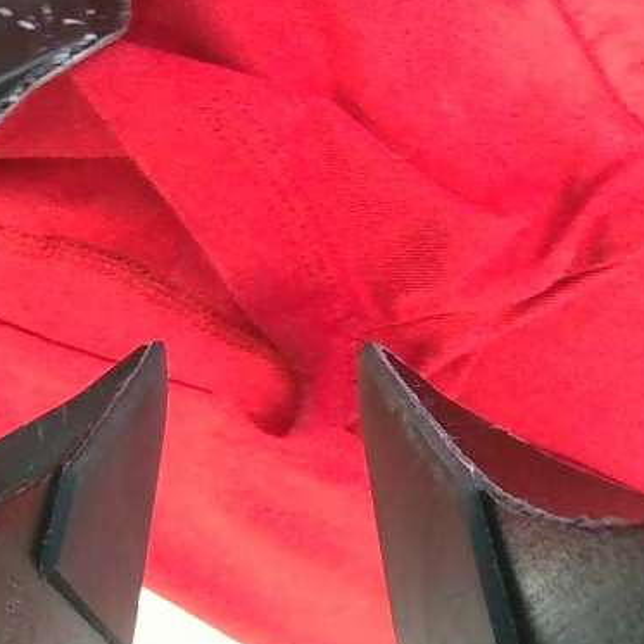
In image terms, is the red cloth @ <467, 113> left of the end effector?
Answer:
nope
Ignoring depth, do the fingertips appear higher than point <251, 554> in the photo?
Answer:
yep
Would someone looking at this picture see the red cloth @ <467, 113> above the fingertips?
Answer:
yep
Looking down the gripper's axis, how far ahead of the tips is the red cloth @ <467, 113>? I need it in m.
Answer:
~0.040 m
